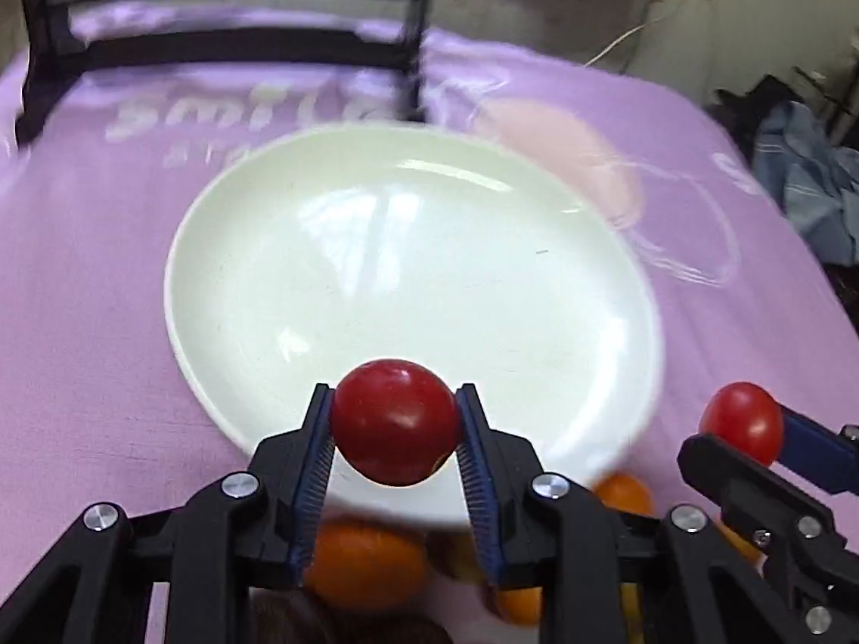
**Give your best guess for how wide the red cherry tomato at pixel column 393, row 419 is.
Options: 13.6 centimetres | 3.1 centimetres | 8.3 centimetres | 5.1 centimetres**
3.1 centimetres

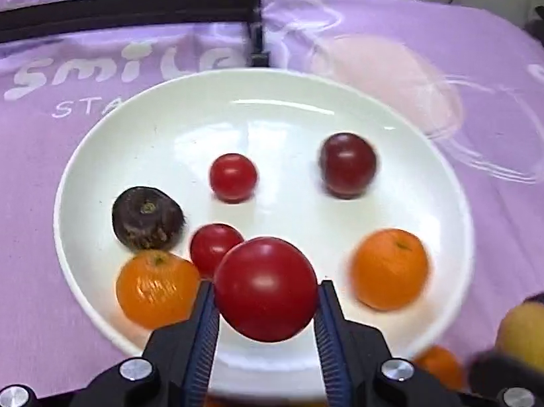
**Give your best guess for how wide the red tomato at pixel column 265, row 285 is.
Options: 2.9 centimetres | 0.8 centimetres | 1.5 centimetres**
2.9 centimetres

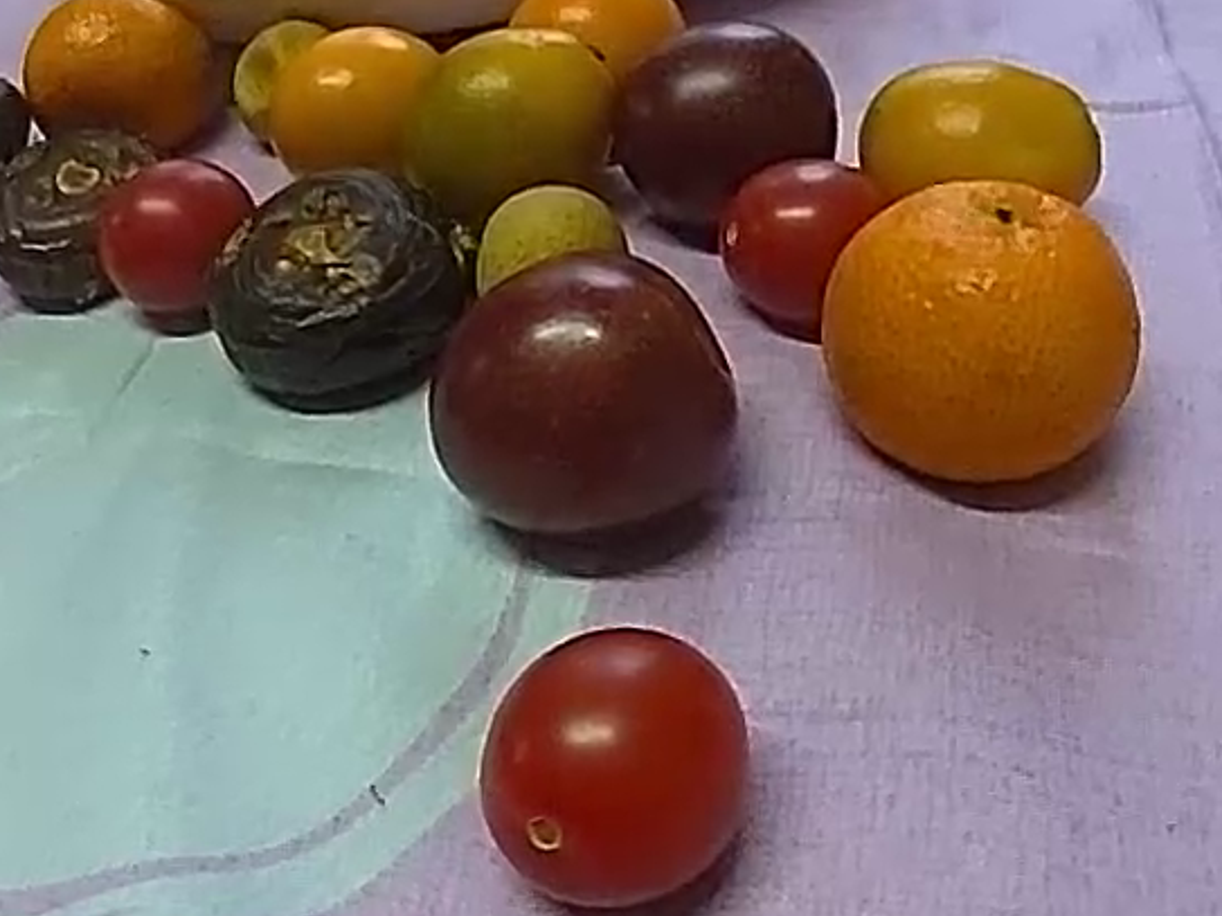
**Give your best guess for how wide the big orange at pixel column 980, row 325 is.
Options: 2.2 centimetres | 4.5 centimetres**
4.5 centimetres

